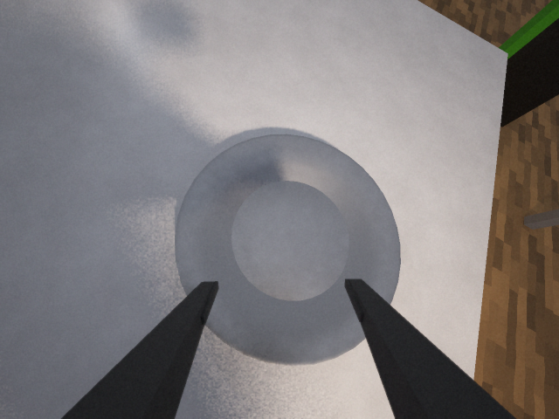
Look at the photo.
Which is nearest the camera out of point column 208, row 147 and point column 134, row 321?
Point column 134, row 321
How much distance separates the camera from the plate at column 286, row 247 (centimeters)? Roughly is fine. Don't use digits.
Twenty-one centimetres
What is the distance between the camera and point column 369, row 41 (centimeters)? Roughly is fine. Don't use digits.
Thirty-three centimetres
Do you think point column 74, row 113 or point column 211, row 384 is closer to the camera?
Point column 211, row 384
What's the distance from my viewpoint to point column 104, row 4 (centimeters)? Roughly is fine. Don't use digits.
Twenty-six centimetres
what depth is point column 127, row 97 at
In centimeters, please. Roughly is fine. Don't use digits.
Twenty-three centimetres
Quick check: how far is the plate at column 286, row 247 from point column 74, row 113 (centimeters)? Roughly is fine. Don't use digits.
Twenty-three centimetres
